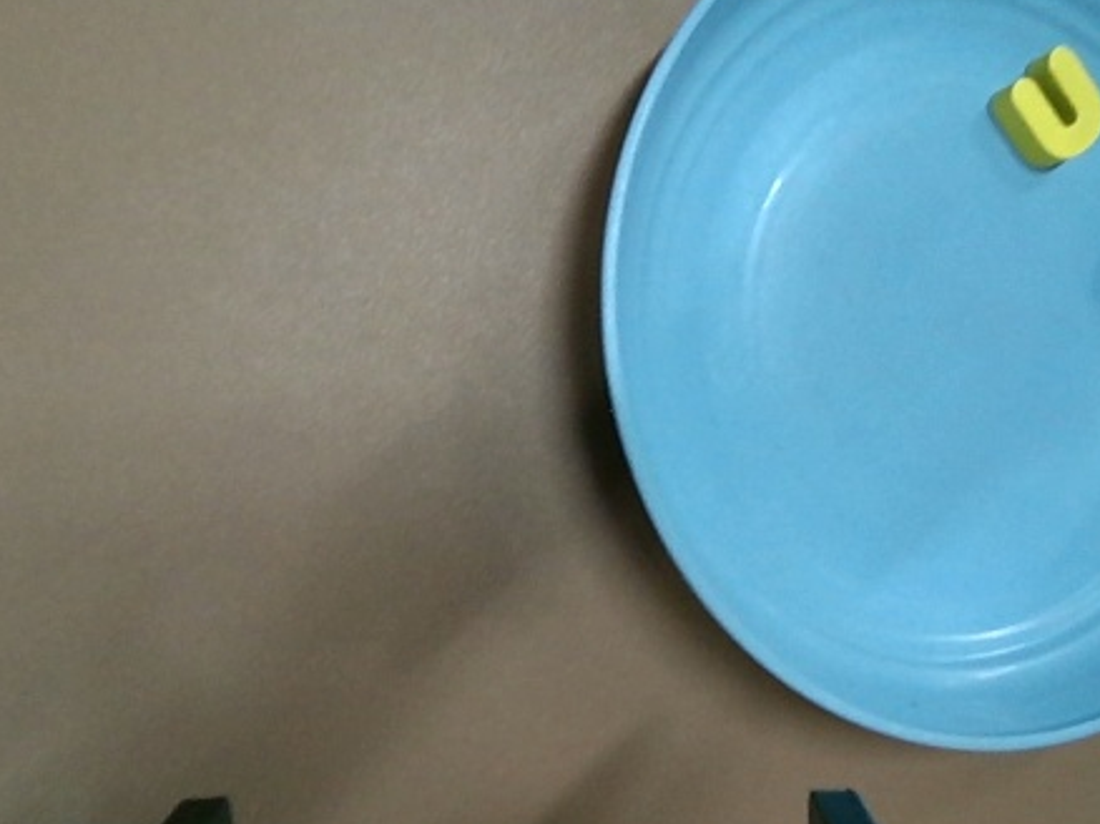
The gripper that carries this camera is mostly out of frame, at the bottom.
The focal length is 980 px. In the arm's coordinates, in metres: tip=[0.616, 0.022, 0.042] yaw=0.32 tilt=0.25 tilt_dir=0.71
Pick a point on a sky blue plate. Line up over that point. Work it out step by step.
Sky blue plate: at (988, 506)
Spot straight below the gripper: (486, 729)
Gap right in the image ≈ 0.121 m
Gap up in the image ≈ 0.044 m
Image right, in the arm's axes = (cos(yaw), sin(yaw)) = (cos(0.32), sin(0.32)) = (0.949, 0.315)
Image up, in the arm's axes = (-sin(yaw), cos(yaw)) = (-0.315, 0.949)
Move = gap right · image right + gap up · image up = 0.121 · (0.949, 0.315) + 0.044 · (-0.315, 0.949) = (0.101, 0.080) m
Target = tip + move = (0.616, 0.022) + (0.101, 0.080) = (0.717, 0.102) m
Length of the move = √(0.101² + 0.080²) = 0.129 m
Lined up to begin with (within 0.02 m)? 0.129 ≥ 0.02, so no
